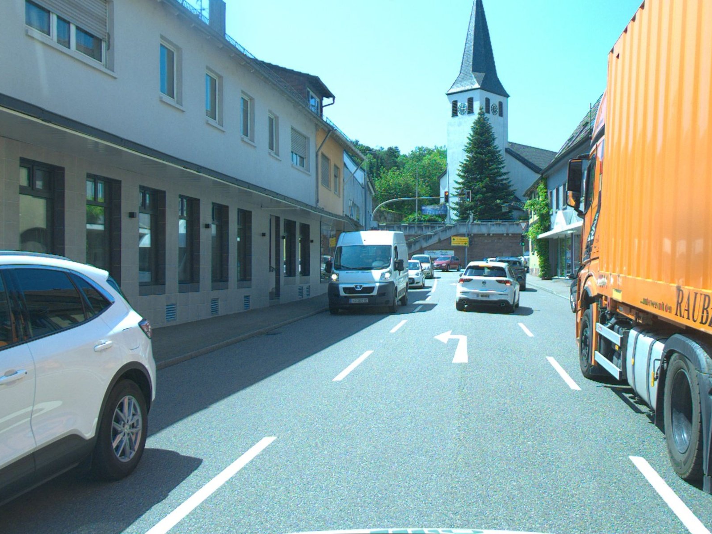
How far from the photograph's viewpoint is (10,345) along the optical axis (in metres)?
3.80

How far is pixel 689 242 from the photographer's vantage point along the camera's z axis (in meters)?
5.35

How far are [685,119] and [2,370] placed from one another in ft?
16.1

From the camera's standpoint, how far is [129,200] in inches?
573

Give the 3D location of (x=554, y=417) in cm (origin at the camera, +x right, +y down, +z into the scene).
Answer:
(194, 141, 697)

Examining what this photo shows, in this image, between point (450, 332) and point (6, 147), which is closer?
point (6, 147)

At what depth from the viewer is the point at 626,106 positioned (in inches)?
307

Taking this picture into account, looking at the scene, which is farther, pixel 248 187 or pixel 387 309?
pixel 387 309

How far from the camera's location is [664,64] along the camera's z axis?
6226 mm

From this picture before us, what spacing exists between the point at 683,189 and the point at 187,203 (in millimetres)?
14145

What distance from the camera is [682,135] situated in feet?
18.3

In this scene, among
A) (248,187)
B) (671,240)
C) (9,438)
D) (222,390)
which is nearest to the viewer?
(9,438)

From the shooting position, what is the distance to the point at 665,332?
22.2ft

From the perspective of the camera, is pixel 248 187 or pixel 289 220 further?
pixel 289 220

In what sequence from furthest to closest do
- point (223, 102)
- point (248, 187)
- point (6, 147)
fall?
1. point (223, 102)
2. point (248, 187)
3. point (6, 147)

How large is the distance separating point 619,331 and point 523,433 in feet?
8.83

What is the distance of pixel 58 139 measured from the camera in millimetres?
12233

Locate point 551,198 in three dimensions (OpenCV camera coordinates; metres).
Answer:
(12.60, -4.22, 45.94)

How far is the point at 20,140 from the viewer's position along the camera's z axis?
1120cm

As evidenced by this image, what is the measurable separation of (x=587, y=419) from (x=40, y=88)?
31.7ft

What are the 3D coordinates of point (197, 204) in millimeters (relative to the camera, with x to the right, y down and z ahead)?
(-3912, -1487, 17979)

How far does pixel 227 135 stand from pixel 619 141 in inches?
528

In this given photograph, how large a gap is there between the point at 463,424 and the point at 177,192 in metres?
11.6
